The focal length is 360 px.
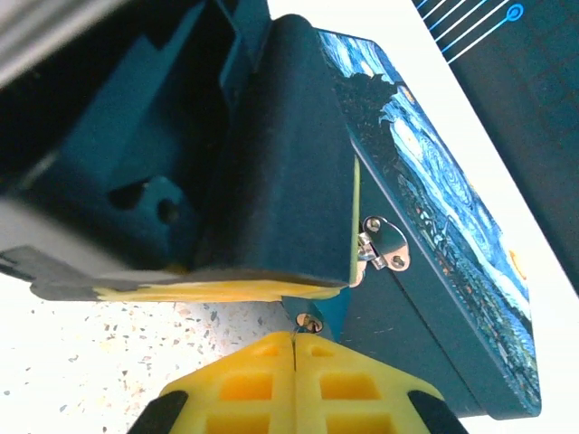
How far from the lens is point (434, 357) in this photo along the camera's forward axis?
13.9 cm

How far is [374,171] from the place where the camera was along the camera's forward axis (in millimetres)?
124

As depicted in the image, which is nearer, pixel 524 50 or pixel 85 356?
pixel 85 356

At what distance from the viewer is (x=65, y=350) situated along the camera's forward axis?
5.40 inches

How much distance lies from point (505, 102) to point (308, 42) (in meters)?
0.50

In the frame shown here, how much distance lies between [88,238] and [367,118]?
0.433 ft

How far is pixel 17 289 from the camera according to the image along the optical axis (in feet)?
0.44

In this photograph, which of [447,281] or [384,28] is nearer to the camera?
[447,281]

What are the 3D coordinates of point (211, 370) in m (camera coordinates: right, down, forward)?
(-0.016, 0.030, 0.072)

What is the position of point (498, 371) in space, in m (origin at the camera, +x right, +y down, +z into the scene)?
(0.076, 0.055, 0.128)

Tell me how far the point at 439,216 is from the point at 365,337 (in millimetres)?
61

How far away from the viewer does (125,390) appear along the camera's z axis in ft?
0.47

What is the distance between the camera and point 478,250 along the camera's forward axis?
0.17m

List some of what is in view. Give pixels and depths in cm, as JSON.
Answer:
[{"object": "silver latch", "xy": [384, 244], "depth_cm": 13.0}, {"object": "key", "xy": [306, 322], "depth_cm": 10.4}]

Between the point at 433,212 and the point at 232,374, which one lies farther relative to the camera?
the point at 433,212

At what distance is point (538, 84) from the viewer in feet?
1.42

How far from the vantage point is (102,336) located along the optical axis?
0.15m

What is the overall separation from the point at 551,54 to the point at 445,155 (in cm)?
34.9
